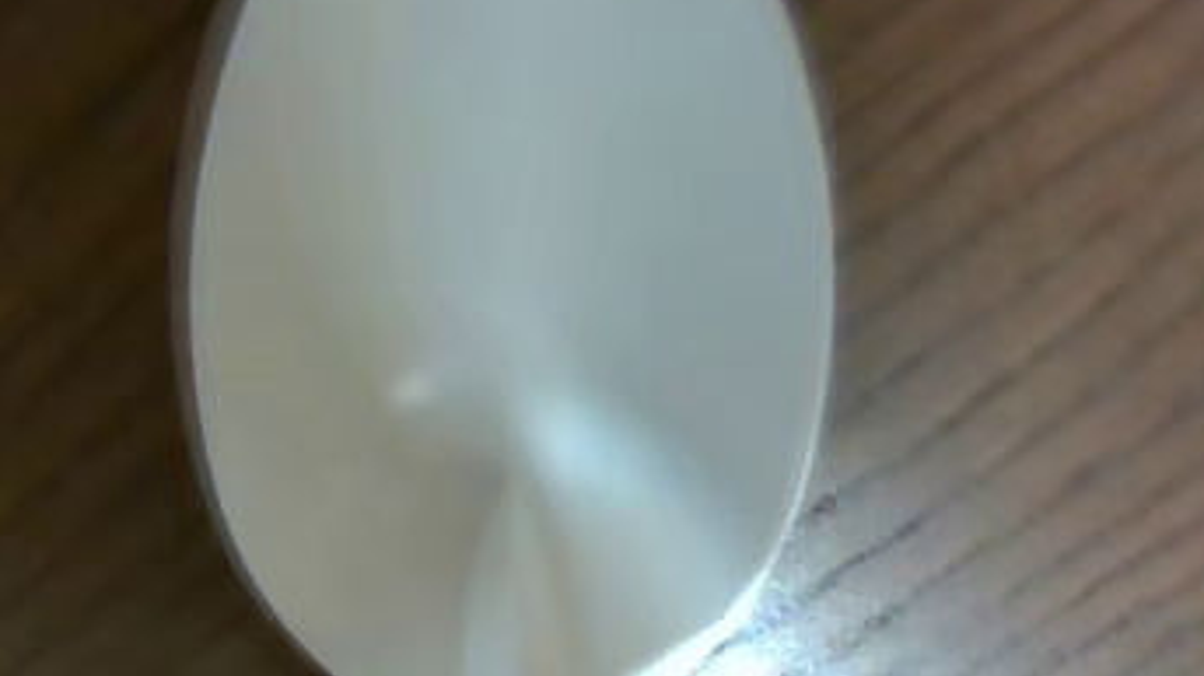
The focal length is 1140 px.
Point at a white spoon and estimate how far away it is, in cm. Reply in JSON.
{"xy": [512, 260], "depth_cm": 7.4}
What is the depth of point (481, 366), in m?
0.08
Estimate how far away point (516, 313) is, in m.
0.08
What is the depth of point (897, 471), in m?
0.08
